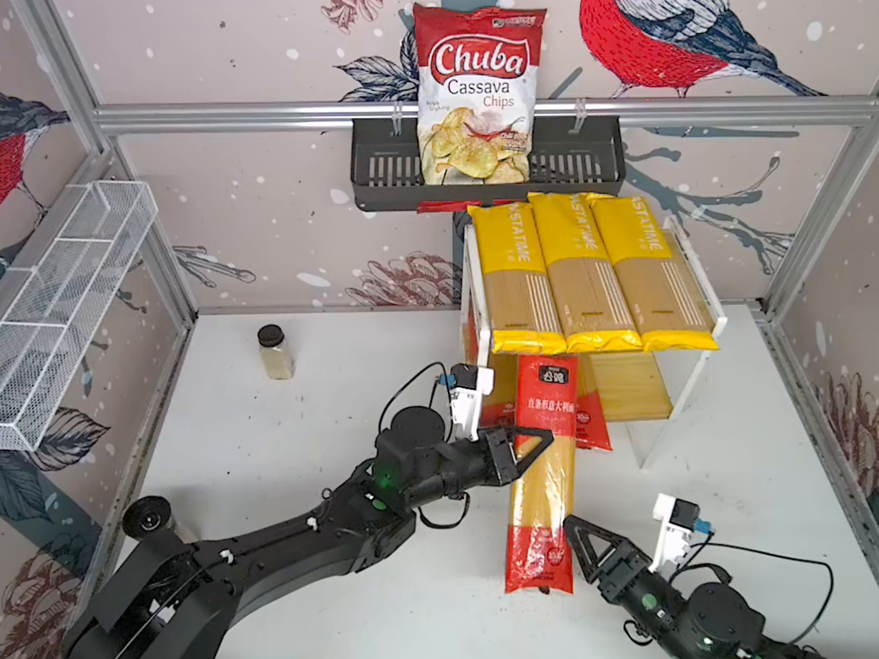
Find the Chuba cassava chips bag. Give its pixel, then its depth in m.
(467, 140), 0.890 m
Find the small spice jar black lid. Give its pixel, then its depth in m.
(279, 361), 1.089 m
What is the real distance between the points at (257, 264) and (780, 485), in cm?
101.1
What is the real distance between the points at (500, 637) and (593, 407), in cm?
34.1
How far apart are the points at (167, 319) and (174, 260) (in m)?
0.135
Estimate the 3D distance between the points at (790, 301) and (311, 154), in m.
0.960
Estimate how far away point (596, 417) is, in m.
0.862
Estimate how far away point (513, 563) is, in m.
0.721
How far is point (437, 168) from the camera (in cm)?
89.4
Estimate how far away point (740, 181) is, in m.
1.076
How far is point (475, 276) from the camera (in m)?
0.777
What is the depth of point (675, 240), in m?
0.819
